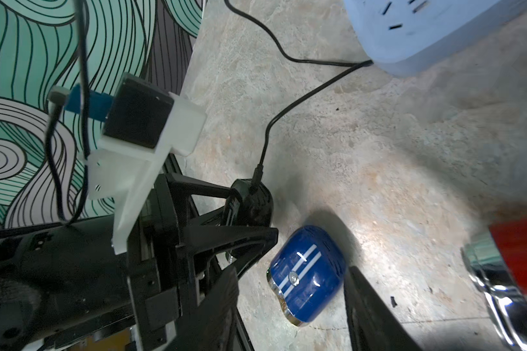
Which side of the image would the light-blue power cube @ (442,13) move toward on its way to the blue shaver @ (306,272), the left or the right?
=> left
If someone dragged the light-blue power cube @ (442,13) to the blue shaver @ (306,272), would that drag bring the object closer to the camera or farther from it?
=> farther
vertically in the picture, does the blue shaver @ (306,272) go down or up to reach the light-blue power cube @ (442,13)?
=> up
